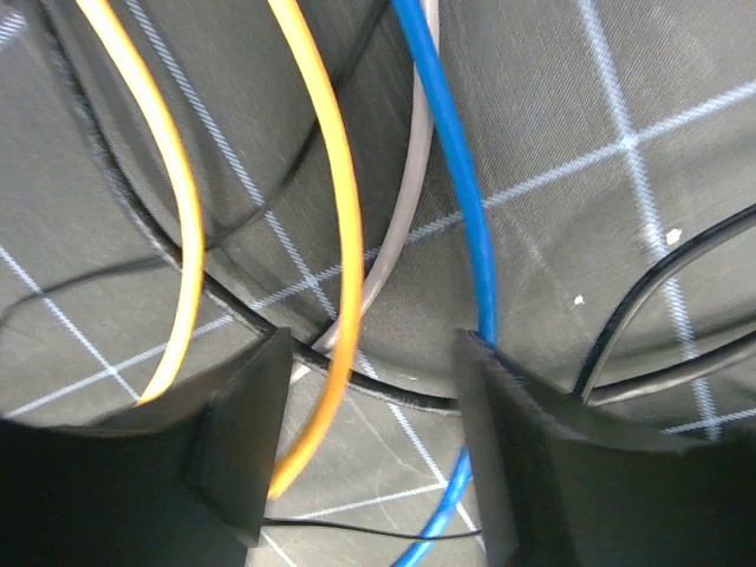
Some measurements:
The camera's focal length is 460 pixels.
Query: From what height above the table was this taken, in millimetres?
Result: 135 millimetres
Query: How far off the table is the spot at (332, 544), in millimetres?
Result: 0 millimetres
